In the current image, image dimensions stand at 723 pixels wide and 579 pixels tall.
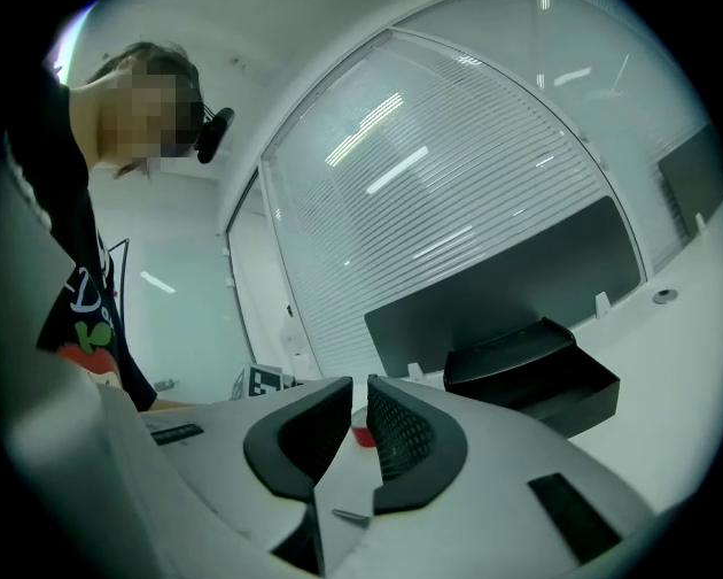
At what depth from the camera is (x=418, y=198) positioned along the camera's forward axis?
47.1cm

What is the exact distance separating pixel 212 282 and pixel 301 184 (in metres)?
1.258

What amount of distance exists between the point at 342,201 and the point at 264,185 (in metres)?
0.721

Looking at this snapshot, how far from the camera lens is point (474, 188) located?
0.380 meters

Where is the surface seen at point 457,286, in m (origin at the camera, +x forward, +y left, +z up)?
(0.399, -0.238, 0.007)

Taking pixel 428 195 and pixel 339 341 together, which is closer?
pixel 428 195

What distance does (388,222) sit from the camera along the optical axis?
1.743 feet

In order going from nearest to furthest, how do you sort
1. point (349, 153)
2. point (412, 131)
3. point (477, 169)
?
1. point (477, 169)
2. point (412, 131)
3. point (349, 153)

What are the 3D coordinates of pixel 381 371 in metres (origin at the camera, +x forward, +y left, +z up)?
(0.572, -0.070, -0.288)

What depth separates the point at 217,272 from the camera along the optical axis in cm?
134.5

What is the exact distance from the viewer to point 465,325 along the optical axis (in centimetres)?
39.4

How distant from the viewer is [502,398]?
0.221m

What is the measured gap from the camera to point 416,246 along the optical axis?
0.488 m

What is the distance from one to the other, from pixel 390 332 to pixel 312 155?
2.906 ft

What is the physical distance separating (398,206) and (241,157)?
1776mm

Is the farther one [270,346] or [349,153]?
[270,346]

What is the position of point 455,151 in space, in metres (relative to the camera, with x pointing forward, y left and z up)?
(0.390, -0.273, 0.404)

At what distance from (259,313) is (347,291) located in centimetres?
120.1

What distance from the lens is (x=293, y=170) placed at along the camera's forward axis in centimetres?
80.9

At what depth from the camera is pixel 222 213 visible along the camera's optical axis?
4.839 feet

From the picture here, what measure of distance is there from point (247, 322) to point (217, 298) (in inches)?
13.70

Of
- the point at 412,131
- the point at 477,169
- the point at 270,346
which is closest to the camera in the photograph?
the point at 477,169

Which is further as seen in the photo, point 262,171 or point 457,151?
point 262,171
